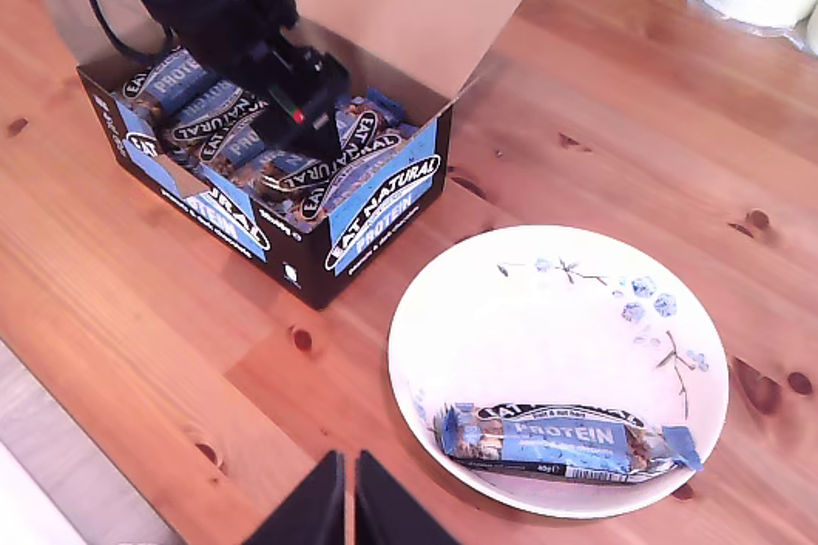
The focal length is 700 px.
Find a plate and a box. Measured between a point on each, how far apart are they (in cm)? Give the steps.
Plate: pixel (531, 314), depth ≈ 46.3 cm
Box: pixel (411, 20), depth ≈ 47.4 cm
Gap in the image plane ≈ 21.4 cm
Depth gap = 47.4 - 46.3 = 1.1 cm
Distance = √(gap in the image plane² + depth gap²) = √(21.4² + 1.1²) = 21.4 cm
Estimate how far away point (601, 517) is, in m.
0.401
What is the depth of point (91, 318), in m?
0.496
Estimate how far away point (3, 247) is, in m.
0.535
